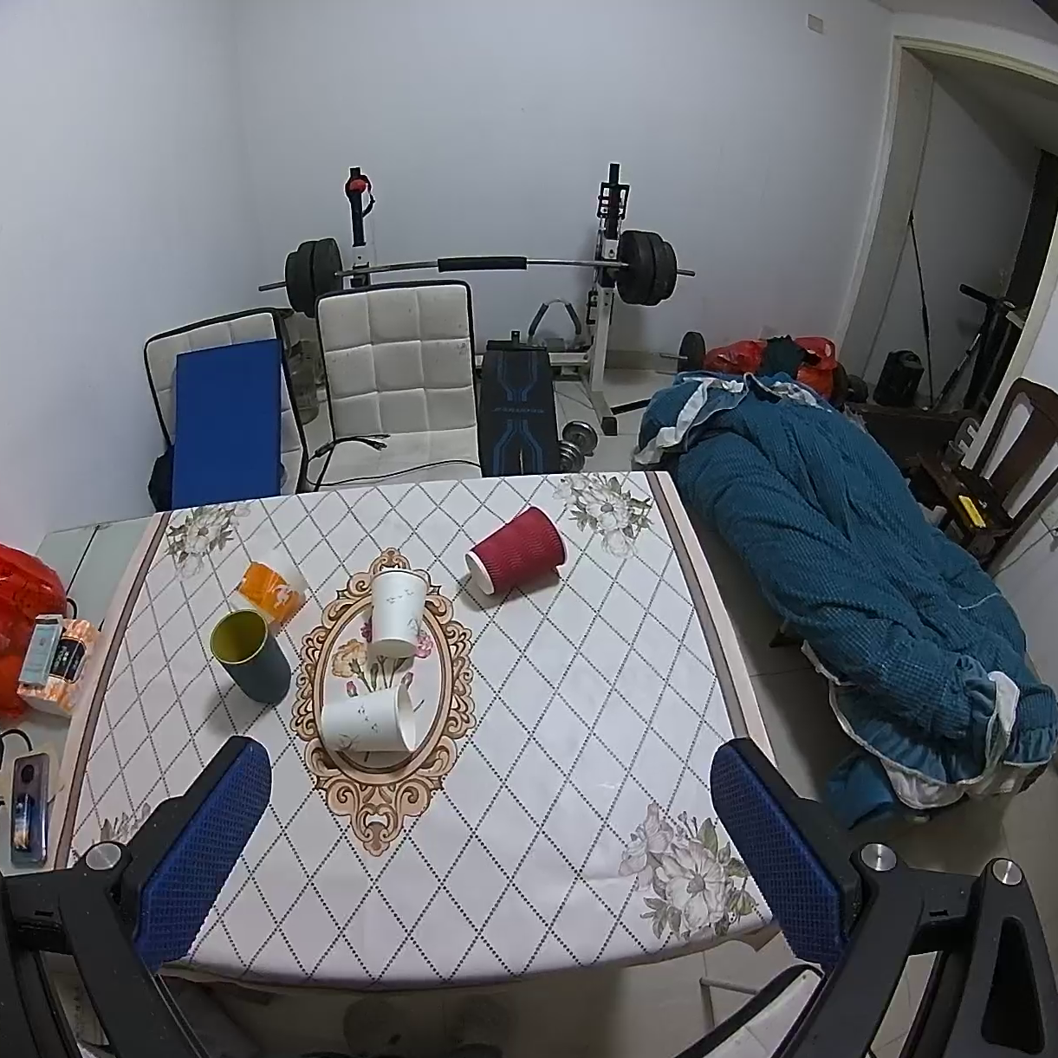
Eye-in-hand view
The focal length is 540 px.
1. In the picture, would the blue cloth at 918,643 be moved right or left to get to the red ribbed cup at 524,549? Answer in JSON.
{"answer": "left"}
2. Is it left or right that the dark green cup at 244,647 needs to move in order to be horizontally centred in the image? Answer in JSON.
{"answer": "right"}
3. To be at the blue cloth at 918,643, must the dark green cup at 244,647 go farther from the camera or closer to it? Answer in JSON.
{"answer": "farther"}
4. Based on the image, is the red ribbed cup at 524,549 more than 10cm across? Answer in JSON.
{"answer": false}
